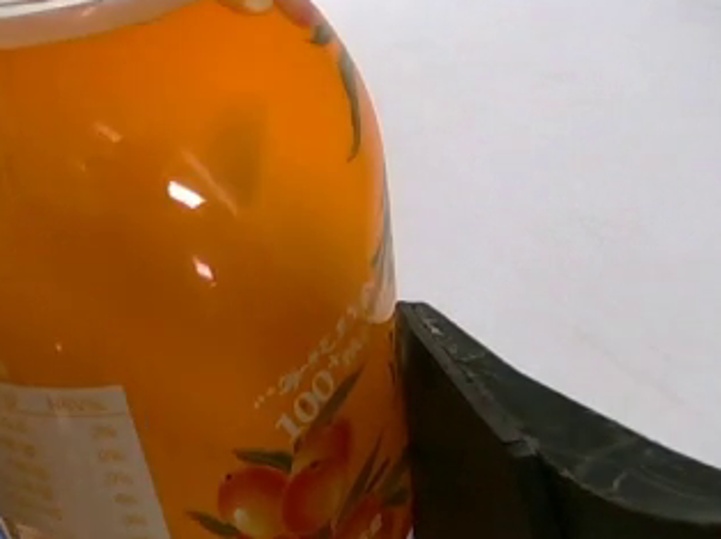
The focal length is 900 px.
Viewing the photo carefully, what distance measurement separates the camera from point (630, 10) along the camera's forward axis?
0.40m

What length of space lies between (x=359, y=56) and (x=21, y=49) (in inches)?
11.07

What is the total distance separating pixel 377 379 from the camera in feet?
0.36

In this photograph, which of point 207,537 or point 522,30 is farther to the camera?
point 522,30

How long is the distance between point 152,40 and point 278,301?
29mm

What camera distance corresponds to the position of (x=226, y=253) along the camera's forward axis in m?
0.09

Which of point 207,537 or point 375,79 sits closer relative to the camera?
point 207,537

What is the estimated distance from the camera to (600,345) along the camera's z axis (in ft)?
1.54

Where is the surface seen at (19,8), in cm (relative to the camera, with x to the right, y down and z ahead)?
(-3.2, -2.5, 8.1)

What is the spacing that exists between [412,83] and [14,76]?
0.30 meters

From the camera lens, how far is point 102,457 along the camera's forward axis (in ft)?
0.30

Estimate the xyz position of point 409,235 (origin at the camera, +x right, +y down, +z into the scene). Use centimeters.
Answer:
(2.0, -1.5, 39.6)

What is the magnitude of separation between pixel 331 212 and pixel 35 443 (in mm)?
39

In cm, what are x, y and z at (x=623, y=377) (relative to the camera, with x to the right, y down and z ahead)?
(13.0, 5.4, 48.4)

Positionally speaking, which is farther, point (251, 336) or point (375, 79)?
point (375, 79)

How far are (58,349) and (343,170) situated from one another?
35 millimetres

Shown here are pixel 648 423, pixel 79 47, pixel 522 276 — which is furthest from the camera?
pixel 648 423

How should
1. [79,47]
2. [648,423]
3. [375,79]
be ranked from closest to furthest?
[79,47] < [375,79] < [648,423]

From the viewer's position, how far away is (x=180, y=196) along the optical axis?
8.3cm

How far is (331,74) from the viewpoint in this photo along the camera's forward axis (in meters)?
0.10

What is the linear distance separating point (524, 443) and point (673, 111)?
38.0 cm

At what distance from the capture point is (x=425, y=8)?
35.8 cm

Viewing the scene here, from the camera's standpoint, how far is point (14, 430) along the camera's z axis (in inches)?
3.57
